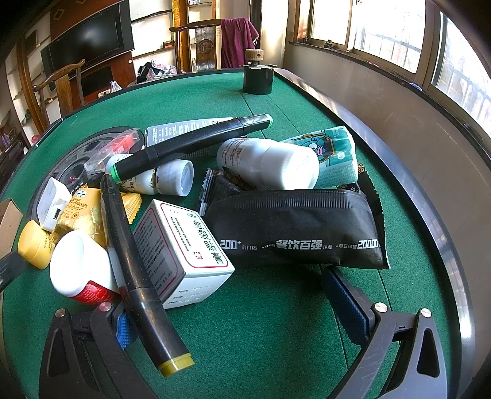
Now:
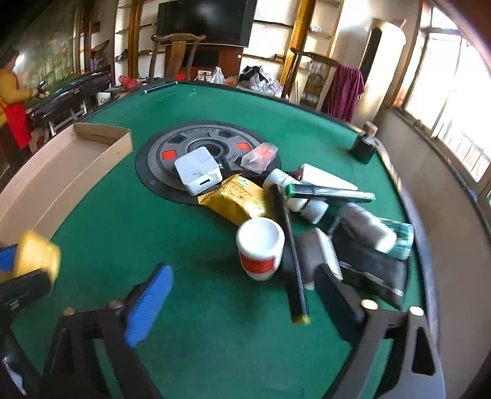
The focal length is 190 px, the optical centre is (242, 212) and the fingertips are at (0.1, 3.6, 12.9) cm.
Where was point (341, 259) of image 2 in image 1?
[222, 237]
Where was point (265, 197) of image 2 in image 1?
[100, 199]
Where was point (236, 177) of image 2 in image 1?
[75, 193]
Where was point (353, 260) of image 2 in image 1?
[246, 228]
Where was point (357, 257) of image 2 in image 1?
[253, 221]
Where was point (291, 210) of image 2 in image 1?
[146, 194]
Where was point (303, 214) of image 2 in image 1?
[160, 191]
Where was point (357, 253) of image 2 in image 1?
[251, 213]
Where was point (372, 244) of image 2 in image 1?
[273, 183]
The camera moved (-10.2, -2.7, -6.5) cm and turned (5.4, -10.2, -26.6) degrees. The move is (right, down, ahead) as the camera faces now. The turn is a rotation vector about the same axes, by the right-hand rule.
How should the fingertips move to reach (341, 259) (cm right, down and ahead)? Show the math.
In image 1: (222, 237)
Lens distortion: too large to triangulate
Depth ≈ 17.0 cm
Right of the camera ≈ 10.1 cm
Down from the camera ≈ 4.8 cm
Offset = (right, down, depth) − fingertips = (10.1, 4.8, 17.0) − (0.1, 3.6, 12.9) = (10.0, 1.2, 4.1) cm
Between the fingers? no
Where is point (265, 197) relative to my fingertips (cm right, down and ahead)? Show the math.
In image 1: (100, 199)
Lens distortion: too large to triangulate
Depth ≈ 20.9 cm
Right of the camera = (x − centre x) × depth ÷ focal length = (265 − 242) × 20.9 ÷ 190 = 2.5 cm
Down from the camera = (y − centre y) × depth ÷ focal length = (197 − 212) × 20.9 ÷ 190 = -1.6 cm
Offset = (right, down, depth) − fingertips = (2.5, -1.6, 20.9) − (0.1, 3.6, 12.9) = (2.4, -5.2, 8.0) cm
Between the fingers? no
